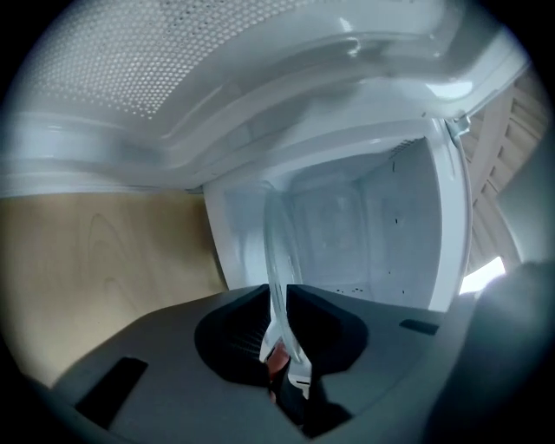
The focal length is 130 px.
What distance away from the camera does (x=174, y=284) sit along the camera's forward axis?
102mm

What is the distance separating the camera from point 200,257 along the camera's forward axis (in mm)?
137

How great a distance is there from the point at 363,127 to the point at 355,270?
35.4 centimetres

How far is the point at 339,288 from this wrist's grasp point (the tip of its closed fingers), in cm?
29.8

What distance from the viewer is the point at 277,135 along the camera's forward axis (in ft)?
0.22

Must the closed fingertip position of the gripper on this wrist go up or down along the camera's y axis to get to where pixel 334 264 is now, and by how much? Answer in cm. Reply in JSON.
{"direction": "down", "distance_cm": 6.4}

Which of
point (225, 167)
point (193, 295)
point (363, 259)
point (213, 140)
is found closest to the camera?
point (213, 140)

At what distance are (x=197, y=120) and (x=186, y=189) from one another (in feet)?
0.29

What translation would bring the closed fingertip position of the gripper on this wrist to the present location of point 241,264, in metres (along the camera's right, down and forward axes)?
(-0.046, -0.008, 0.022)

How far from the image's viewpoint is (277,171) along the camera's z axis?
4.14 inches

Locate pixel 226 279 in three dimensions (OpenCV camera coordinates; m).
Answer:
(-0.058, 0.066, 0.137)

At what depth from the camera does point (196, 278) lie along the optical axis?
126mm

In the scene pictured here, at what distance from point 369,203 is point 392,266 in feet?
0.47

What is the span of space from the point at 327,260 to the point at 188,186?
0.35 metres

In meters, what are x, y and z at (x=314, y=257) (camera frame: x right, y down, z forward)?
(0.099, 0.096, 0.343)

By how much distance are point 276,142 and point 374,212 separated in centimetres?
27.6

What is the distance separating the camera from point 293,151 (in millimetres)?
82

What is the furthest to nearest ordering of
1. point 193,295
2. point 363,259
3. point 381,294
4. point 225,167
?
point 363,259 → point 381,294 → point 193,295 → point 225,167

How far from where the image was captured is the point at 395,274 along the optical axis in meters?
0.20

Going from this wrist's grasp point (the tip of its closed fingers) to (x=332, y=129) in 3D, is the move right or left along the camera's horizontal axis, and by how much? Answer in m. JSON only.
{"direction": "right", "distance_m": 0.023}

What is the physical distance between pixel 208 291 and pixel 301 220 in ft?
0.84

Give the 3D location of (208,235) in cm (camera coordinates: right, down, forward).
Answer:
(-8.7, 1.7, 15.2)

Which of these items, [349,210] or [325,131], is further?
[349,210]

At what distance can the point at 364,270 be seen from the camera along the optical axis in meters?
0.30

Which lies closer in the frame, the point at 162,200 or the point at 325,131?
the point at 325,131

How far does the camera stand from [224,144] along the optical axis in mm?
66

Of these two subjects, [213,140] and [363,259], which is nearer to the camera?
[213,140]
